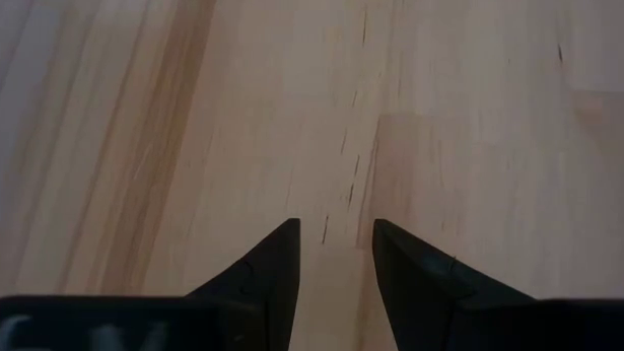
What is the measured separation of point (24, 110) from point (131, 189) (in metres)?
0.10

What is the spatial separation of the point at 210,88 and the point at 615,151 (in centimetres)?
21.3

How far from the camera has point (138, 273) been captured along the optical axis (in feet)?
0.57

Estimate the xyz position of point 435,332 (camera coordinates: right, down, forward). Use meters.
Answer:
(0.025, 0.032, 0.065)

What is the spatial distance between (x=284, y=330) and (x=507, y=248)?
0.407 ft

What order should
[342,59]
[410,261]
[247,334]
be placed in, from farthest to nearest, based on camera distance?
[342,59] > [410,261] > [247,334]

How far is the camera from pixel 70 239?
0.607ft

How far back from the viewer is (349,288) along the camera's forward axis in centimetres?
15.8

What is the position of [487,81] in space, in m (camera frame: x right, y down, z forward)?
(0.093, -0.050, 0.173)

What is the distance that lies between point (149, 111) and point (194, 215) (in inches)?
2.86

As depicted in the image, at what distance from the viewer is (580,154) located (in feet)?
0.52

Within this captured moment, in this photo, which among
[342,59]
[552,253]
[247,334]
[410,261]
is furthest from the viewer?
[342,59]

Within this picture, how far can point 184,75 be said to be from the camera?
201mm

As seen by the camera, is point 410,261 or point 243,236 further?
point 243,236

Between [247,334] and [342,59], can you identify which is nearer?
[247,334]

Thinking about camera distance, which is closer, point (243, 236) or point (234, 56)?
point (243, 236)

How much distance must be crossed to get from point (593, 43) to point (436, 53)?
7.8 cm

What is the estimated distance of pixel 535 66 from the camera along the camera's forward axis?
17.1cm

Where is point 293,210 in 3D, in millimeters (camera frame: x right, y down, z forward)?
(-9, 18, 171)

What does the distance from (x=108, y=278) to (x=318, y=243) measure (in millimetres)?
117

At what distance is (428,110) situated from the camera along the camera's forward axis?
6.84 inches

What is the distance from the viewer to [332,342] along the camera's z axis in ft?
0.50

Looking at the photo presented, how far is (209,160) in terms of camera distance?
0.18 meters
